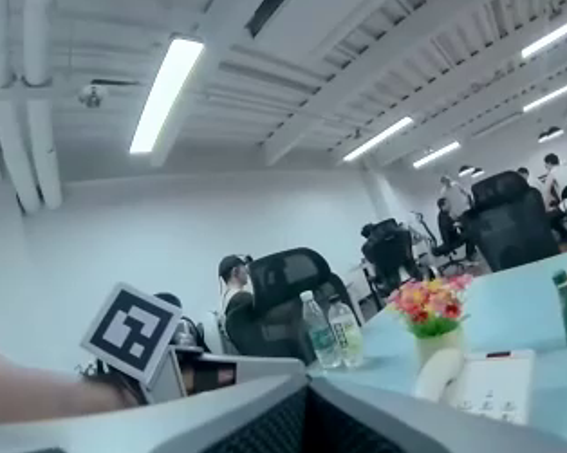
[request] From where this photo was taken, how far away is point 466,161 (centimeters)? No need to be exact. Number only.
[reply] 463
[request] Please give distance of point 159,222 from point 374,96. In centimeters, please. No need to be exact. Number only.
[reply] 335
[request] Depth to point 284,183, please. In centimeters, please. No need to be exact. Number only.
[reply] 405
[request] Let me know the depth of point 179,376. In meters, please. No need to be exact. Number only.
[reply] 0.18
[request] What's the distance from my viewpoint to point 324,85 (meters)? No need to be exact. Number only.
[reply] 3.08
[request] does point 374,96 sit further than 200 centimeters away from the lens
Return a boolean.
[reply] true
